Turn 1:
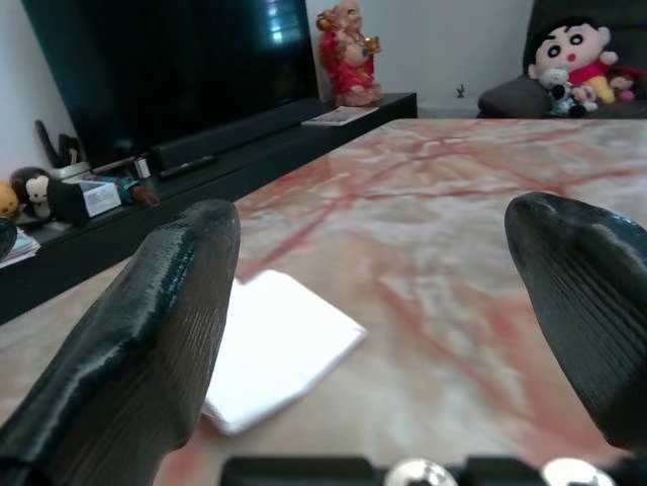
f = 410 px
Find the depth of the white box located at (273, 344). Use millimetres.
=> Around 245 mm.
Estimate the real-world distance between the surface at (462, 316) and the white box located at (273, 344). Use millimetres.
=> Somewhere around 124 mm.
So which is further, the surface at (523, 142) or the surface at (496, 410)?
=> Looks like the surface at (523, 142).
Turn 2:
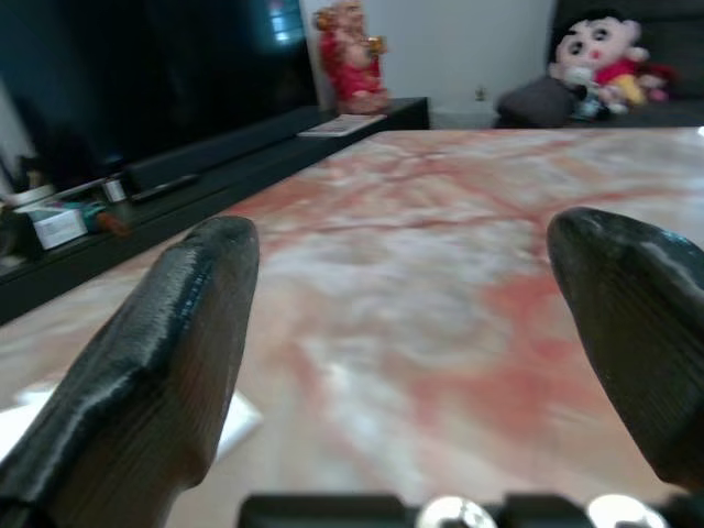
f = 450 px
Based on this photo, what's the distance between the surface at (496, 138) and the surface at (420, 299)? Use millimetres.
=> About 402 mm.
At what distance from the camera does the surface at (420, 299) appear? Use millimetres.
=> 305 mm.
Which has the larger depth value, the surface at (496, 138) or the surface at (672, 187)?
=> The surface at (496, 138) is farther.
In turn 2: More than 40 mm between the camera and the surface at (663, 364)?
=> yep
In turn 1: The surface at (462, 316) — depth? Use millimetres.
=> The depth is 268 mm.
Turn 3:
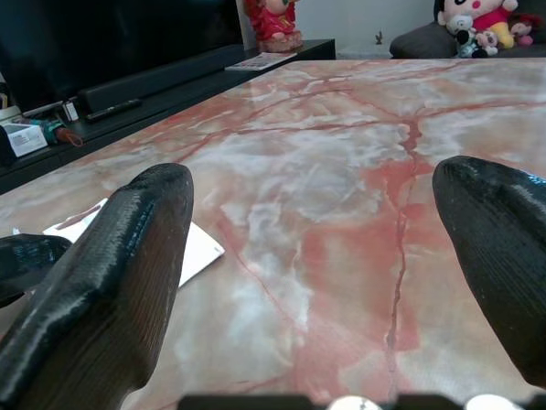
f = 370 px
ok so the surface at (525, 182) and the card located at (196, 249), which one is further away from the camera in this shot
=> The card located at (196, 249), I'd say.
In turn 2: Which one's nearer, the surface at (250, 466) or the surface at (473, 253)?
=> The surface at (250, 466), it seems.
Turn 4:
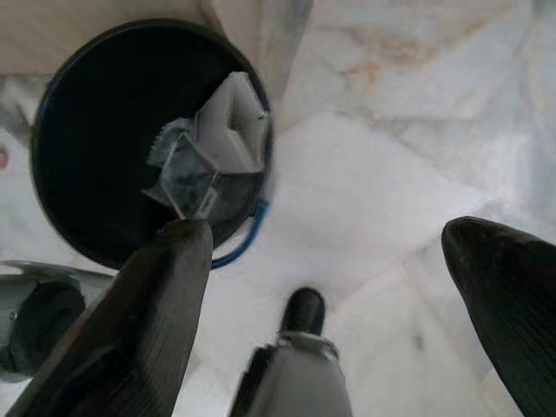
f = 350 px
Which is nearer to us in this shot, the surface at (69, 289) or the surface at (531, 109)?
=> Pretty sure it's the surface at (69, 289).
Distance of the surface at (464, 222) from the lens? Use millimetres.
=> About 93 mm.
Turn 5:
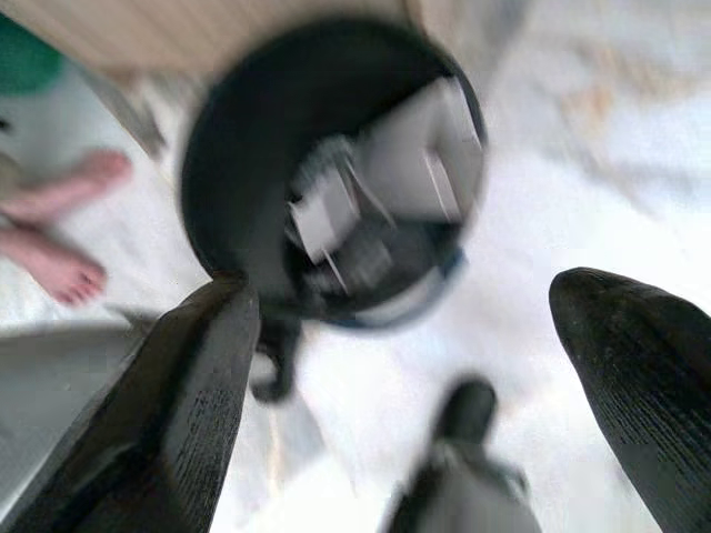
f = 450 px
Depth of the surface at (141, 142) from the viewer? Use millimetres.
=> It's roughly 828 mm from the lens.
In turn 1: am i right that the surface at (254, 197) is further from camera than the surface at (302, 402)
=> yep
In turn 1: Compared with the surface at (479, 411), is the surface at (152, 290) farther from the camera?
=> nope
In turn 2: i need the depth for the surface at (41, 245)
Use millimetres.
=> The surface at (41, 245) sits about 971 mm away.
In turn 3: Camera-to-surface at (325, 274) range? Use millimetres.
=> About 219 mm from the camera.
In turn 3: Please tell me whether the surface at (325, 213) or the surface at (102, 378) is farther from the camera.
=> The surface at (325, 213) is further away.
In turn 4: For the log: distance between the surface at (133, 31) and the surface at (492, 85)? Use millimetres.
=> They're about 596 mm apart.
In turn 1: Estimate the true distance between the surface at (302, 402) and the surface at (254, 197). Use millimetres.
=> I'd say 350 mm.
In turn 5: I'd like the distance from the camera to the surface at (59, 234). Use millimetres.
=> 853 mm from the camera.
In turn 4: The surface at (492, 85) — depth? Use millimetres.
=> It's 630 mm away.
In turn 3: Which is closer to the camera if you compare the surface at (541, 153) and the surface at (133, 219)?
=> Looks like the surface at (133, 219).
